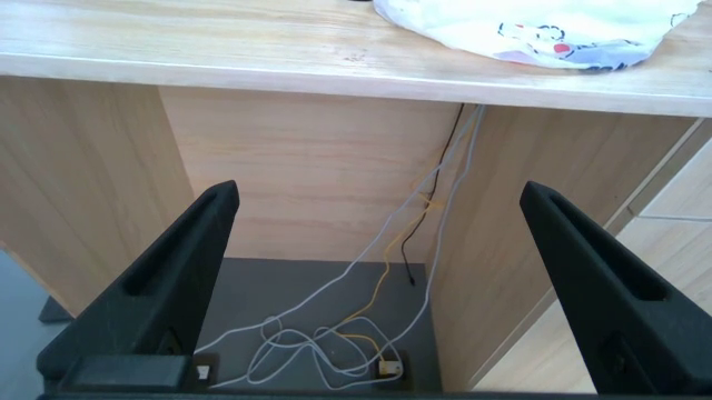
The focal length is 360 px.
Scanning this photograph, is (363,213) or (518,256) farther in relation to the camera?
(363,213)

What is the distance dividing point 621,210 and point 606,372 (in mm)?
440

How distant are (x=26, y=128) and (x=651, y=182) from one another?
0.785 metres

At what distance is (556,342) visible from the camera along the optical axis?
66.6cm

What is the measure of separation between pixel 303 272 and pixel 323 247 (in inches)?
4.39

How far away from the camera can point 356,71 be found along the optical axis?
28.9 centimetres

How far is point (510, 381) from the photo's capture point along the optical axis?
0.811 metres

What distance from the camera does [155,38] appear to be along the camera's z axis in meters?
0.311

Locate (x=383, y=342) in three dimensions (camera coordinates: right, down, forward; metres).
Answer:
(0.084, 0.412, 1.116)

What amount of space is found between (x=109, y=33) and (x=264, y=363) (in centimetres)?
96.2

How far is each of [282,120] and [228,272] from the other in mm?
602

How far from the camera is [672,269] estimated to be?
0.494 meters

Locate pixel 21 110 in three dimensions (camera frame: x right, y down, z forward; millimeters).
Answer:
(-451, -129, 501)

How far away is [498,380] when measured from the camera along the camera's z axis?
0.806 metres

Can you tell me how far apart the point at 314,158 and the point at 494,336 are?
0.595 m

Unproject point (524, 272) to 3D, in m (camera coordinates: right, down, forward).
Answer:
(0.295, 0.117, 0.647)

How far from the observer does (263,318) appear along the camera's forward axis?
3.756 ft

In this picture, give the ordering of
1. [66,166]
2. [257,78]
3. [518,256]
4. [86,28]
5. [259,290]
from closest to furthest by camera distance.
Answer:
[257,78] → [86,28] → [66,166] → [518,256] → [259,290]

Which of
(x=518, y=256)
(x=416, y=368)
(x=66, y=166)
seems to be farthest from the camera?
(x=416, y=368)

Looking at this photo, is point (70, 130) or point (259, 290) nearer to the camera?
point (70, 130)

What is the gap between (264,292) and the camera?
1.197 m

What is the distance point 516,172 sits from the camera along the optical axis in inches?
27.08

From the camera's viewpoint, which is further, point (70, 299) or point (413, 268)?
point (413, 268)
